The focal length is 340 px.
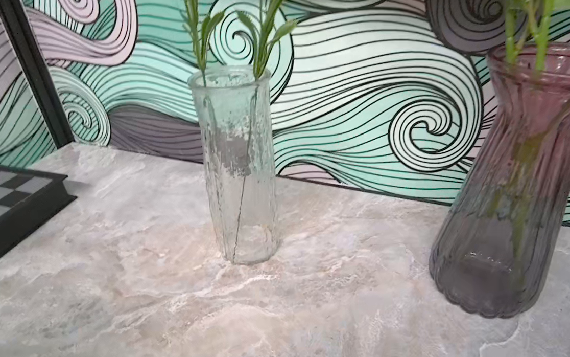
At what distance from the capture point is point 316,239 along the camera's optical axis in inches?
17.08

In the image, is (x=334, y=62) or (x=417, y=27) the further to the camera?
(x=334, y=62)

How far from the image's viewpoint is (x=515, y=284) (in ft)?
1.049

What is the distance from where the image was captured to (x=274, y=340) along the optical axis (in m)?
0.316

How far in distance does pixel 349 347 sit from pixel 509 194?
0.187 metres

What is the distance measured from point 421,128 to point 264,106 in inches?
10.98

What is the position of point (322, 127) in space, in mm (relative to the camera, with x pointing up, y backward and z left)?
(71, -557, -57)

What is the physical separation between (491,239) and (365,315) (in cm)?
13.2

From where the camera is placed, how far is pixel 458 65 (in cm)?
47.5

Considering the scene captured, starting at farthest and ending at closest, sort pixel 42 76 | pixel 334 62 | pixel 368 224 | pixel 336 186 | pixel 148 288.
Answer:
pixel 42 76
pixel 336 186
pixel 334 62
pixel 368 224
pixel 148 288

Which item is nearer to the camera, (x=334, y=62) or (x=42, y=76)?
(x=334, y=62)

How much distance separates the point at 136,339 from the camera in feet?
1.027

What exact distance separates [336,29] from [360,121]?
0.124 meters

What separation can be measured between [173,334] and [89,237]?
20.2 centimetres

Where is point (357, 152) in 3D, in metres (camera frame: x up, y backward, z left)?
(0.035, -0.558, -0.113)

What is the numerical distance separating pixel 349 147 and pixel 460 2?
214 mm

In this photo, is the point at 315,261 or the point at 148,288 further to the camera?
the point at 315,261

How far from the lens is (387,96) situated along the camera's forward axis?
1.684 ft

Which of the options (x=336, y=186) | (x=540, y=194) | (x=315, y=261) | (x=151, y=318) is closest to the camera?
(x=540, y=194)

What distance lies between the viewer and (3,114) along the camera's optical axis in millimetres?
645

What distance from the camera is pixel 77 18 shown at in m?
0.613

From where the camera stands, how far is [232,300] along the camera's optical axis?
1.159ft

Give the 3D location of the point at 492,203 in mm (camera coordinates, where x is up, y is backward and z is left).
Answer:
(-22, -314, -182)
